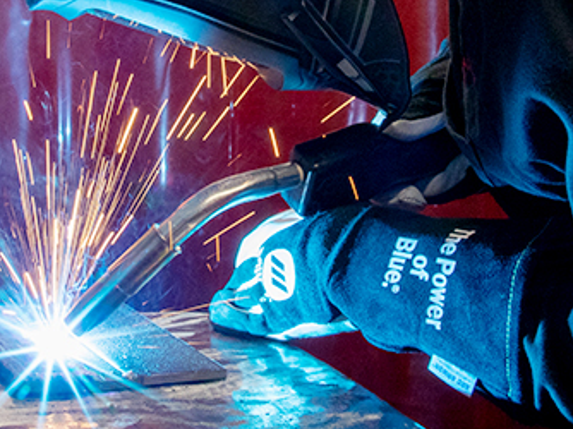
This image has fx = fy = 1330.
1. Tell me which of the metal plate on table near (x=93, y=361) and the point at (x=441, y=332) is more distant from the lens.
The metal plate on table near (x=93, y=361).
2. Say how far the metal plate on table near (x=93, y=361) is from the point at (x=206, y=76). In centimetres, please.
42.7cm.
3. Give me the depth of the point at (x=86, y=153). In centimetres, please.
133.6cm.
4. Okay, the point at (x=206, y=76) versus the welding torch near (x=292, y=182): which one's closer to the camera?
The welding torch near (x=292, y=182).
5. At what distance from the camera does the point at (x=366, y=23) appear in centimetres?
78.5cm.
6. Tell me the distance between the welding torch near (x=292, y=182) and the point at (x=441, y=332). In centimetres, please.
21.6cm.
